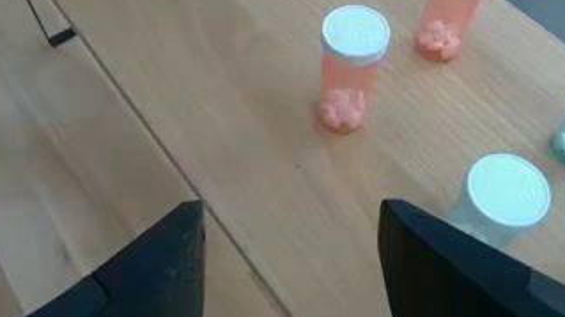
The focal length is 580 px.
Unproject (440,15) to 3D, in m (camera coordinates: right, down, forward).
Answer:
(0.073, -0.067, 0.269)

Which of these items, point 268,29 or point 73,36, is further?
point 73,36

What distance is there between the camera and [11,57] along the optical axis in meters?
0.476

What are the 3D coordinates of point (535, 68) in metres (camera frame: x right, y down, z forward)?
(0.125, -0.045, 0.290)

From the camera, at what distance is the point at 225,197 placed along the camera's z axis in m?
0.256

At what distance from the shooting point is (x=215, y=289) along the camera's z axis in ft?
1.266

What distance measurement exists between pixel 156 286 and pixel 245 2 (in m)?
0.261

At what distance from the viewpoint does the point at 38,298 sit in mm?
379

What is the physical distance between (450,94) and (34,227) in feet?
0.975

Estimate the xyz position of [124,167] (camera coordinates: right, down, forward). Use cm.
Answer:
(-12.0, 0.6, 42.8)

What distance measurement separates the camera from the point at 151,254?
0.081 m

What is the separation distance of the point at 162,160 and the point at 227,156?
0.178m

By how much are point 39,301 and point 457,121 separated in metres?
0.289

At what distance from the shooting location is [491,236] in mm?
196

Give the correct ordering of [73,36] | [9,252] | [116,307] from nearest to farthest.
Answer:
[116,307] < [9,252] < [73,36]

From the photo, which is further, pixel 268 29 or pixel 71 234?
pixel 71 234

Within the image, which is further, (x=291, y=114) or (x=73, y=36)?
(x=73, y=36)

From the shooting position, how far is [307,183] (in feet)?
0.852

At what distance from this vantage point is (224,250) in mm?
399

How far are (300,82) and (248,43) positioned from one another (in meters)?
0.037

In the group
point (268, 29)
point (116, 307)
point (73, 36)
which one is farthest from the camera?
point (73, 36)

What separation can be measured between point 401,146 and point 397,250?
0.176 meters

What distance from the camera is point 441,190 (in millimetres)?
259
